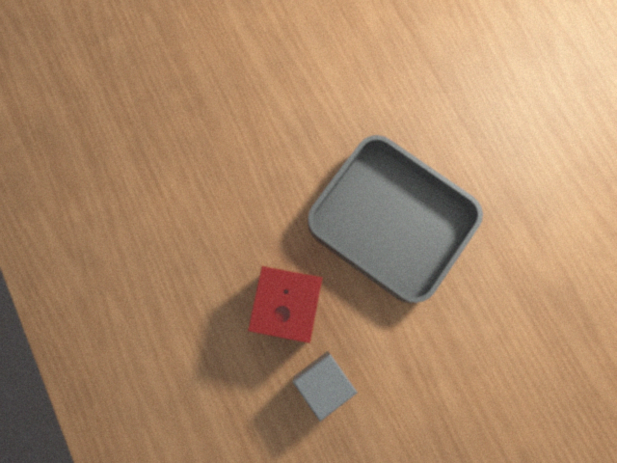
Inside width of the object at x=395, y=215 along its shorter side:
5 inches
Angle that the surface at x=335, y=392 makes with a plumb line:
90°
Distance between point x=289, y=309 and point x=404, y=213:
6 inches
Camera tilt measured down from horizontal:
80°
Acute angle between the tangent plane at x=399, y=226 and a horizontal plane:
0°
